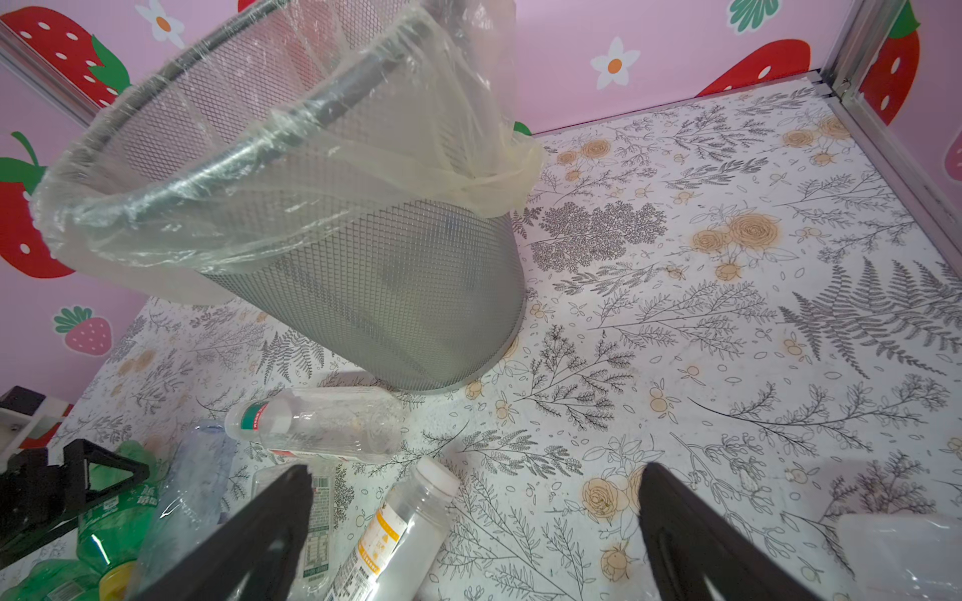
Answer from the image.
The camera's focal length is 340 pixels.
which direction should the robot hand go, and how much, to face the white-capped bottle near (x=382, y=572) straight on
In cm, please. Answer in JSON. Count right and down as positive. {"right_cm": -6.9, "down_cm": 19.2}
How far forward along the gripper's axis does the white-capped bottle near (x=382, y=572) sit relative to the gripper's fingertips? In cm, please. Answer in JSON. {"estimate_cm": 7.3}
